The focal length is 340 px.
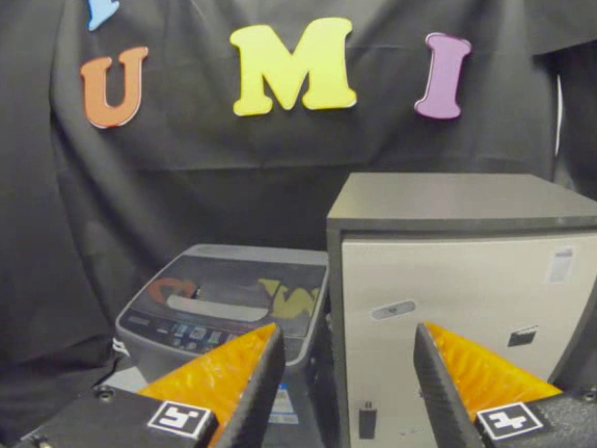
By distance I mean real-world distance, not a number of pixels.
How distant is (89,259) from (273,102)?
3.271ft

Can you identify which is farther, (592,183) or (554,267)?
(592,183)

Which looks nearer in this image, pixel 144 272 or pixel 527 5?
pixel 527 5

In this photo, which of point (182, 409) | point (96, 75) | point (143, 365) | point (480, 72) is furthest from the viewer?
point (96, 75)

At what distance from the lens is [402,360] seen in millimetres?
396

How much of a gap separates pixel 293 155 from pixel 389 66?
383 mm

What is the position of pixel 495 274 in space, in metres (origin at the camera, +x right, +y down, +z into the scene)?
(0.208, 0.068, 0.312)

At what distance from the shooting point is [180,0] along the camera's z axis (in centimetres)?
76.3

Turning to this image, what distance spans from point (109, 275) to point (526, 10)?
178.6 cm

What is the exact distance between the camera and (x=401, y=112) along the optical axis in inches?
31.50

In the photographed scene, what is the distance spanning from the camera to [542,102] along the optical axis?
0.653m

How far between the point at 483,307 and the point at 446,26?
81.6 cm

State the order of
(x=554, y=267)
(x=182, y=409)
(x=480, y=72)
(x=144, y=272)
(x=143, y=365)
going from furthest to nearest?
1. (x=144, y=272)
2. (x=480, y=72)
3. (x=143, y=365)
4. (x=554, y=267)
5. (x=182, y=409)

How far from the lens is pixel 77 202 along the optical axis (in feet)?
3.523

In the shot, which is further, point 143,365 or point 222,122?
point 222,122

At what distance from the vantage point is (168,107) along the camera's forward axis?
0.914m

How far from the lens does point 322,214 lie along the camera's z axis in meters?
0.958

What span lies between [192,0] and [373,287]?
1.030 metres

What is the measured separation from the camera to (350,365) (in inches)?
16.57

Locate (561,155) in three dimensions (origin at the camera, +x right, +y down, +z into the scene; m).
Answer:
(0.700, -0.201, 0.679)

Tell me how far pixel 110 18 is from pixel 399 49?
1.003 metres

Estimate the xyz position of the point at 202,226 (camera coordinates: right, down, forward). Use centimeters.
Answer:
(-31.1, 1.2, 105.5)

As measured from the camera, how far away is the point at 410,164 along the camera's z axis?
0.852m
